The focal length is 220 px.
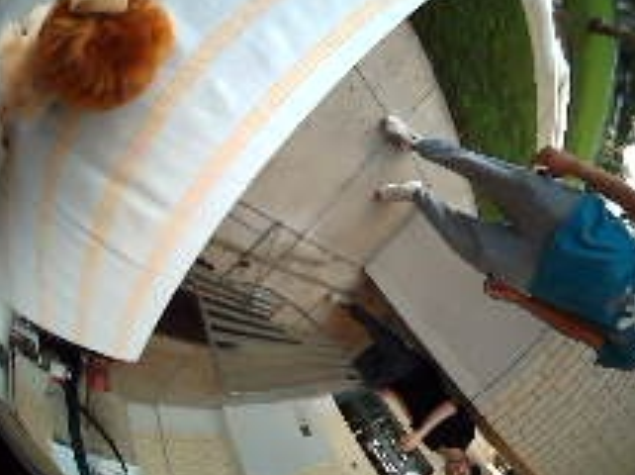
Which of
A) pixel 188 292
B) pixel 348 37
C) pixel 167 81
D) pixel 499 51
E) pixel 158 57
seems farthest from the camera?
pixel 499 51

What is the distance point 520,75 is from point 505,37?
499 millimetres

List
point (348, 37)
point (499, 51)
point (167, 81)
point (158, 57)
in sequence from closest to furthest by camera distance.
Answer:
1. point (158, 57)
2. point (167, 81)
3. point (348, 37)
4. point (499, 51)

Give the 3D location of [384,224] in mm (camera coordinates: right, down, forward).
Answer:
(470, -84, 1538)

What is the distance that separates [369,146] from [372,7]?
3.389 ft

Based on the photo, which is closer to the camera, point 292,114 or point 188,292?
point 292,114

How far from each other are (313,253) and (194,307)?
845 mm

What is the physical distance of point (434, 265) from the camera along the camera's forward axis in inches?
53.72

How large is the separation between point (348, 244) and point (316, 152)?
709mm

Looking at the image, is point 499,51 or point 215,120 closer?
point 215,120

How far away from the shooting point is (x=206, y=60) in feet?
0.40

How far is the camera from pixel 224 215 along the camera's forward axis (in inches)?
8.14

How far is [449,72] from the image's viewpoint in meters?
0.94

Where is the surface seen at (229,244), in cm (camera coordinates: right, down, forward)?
(-45.2, 4.7, 113.3)

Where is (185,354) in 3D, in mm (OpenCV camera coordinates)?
(-976, 892, 1446)

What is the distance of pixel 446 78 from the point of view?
0.96 m

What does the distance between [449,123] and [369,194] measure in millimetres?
764

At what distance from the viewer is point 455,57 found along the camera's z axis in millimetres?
885

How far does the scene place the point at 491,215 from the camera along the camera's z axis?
7.636 ft

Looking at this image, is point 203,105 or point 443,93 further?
point 443,93

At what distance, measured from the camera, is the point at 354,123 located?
979 millimetres

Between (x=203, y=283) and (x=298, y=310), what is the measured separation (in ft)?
1.25

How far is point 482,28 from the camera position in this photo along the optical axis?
780 mm
